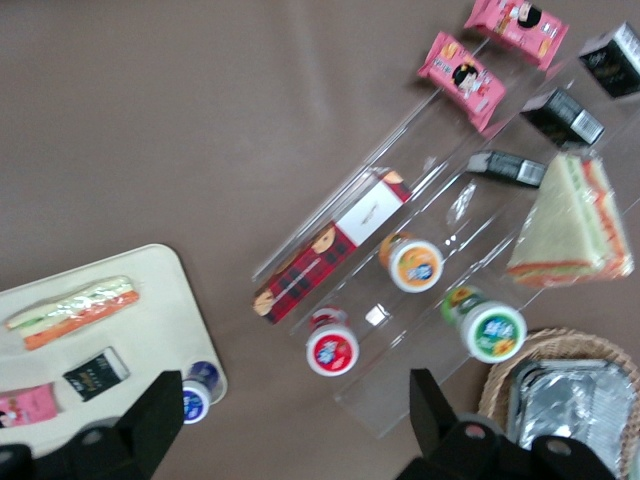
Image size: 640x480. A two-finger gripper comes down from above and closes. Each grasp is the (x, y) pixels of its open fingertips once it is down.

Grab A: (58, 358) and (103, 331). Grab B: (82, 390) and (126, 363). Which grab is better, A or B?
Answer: B

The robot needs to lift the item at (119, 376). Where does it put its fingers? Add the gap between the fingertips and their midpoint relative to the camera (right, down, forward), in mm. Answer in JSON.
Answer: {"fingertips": [[86, 351], [114, 390]], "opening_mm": 74, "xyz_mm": [-342, 200, 582]}

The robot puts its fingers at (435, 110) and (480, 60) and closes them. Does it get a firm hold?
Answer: Yes

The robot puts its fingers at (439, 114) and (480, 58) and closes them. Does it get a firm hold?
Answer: Yes

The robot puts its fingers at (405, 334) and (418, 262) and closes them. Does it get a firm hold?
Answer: No

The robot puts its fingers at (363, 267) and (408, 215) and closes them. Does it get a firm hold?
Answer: No

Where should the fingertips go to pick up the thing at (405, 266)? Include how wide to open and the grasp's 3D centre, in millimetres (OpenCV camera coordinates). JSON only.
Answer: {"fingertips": [[387, 287], [431, 234]], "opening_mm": 78, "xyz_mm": [96, 23, 437]}

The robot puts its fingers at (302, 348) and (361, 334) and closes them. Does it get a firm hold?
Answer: Yes

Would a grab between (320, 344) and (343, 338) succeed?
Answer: No

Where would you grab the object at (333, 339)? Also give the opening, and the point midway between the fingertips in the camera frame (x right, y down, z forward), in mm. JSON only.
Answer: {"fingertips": [[299, 346], [365, 337]], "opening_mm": 78, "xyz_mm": [9, 118, 448]}

